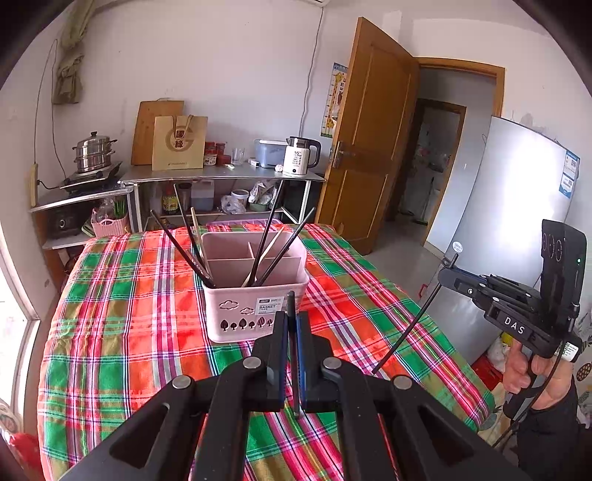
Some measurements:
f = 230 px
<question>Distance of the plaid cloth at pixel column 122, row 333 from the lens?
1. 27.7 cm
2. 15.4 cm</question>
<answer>1.</answer>
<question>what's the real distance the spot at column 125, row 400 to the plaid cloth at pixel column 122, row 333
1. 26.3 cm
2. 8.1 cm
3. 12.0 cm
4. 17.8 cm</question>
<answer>3.</answer>
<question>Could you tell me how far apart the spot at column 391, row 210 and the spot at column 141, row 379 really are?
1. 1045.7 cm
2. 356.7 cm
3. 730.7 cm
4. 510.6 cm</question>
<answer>2.</answer>
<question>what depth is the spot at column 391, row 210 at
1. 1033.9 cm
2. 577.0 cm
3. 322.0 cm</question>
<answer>3.</answer>
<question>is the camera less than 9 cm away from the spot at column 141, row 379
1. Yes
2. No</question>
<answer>2.</answer>
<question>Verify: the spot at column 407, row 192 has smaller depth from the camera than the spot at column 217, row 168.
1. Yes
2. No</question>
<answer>2.</answer>
